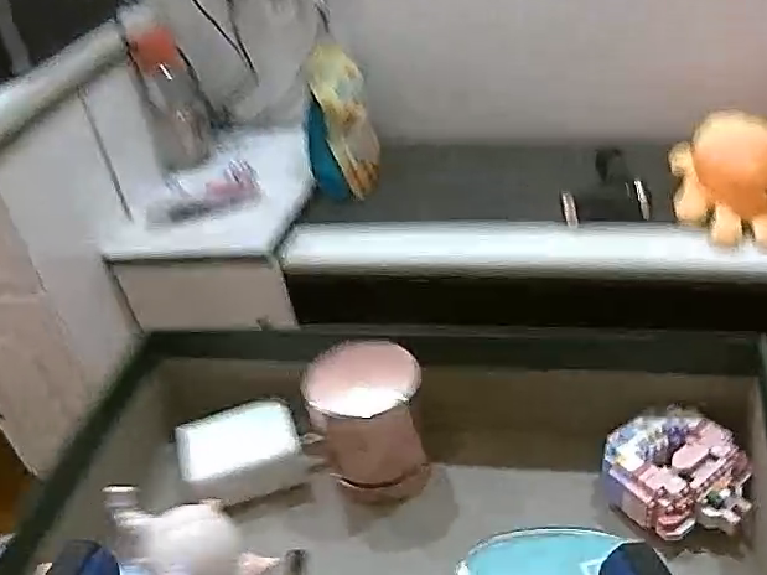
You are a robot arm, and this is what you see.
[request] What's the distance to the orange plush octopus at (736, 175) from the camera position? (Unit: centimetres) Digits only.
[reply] 87.3
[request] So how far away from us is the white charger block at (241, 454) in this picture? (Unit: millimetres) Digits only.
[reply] 323
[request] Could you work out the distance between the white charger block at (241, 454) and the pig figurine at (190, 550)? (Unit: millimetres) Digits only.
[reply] 62
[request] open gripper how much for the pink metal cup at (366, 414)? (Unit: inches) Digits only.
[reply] 1.6
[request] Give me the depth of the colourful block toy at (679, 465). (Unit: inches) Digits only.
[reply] 10.4
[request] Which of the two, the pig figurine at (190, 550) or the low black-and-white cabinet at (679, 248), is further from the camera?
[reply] low black-and-white cabinet
